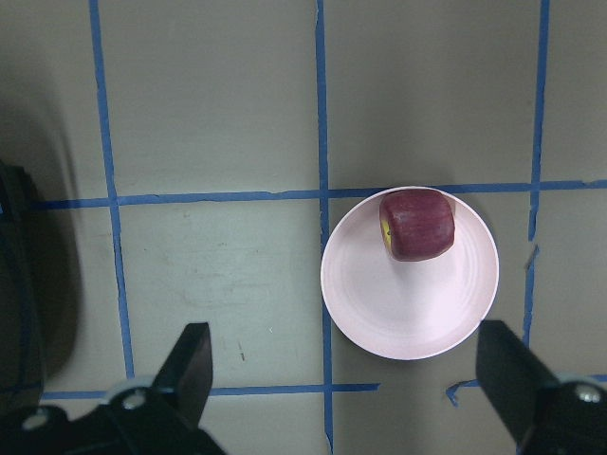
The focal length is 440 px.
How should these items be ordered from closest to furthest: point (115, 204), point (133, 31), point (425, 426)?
point (133, 31), point (115, 204), point (425, 426)

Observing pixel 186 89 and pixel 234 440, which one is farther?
pixel 234 440

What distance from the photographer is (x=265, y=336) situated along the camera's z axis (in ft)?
1.750

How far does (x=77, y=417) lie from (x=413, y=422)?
41.9cm

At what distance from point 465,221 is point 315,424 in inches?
12.12

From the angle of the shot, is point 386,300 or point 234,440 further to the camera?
point 234,440

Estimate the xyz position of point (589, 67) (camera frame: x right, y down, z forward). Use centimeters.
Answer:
(30.4, -17.3, 48.2)

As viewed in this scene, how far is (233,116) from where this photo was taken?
1.610ft

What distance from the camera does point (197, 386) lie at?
12.8 cm

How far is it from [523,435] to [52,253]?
1.764 ft

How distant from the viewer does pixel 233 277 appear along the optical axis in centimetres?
52.1

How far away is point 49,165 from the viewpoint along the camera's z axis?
19.61 inches

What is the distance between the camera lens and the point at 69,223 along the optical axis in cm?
50.9

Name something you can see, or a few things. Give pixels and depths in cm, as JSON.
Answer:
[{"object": "apple", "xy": [417, 224], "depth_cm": 43.0}, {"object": "plate", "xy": [408, 303], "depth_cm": 52.3}]

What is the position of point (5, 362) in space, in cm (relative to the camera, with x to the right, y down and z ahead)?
(-30.7, 13.7, 44.2)

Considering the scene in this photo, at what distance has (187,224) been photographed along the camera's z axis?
0.510 meters

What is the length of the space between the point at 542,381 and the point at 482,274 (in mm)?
420

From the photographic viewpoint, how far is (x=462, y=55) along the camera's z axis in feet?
1.575
